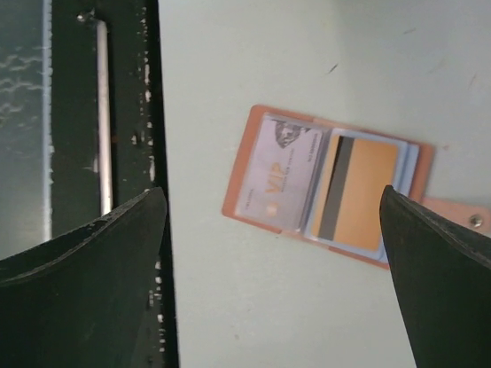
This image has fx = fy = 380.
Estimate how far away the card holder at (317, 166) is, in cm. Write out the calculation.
Real size ~ 10.2 cm
Edges: (346, 255), (378, 133)
Apparent size = sqrt((378 - 346)**2 + (255 - 133)**2) = 126 px
Depth = focal length * real size / apparent size = 380 * 10.2 / 126 = 30.8 cm
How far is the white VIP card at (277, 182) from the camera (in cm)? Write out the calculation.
Real size ~ 9.3 cm
Edges: (266, 224), (296, 120)
Apparent size = sqrt((296 - 266)**2 + (224 - 120)**2) = 108 px
Depth = focal length * real size / apparent size = 380 * 9.3 / 108 = 32.7 cm
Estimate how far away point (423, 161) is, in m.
0.305
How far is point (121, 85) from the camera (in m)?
0.392
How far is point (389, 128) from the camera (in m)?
0.320
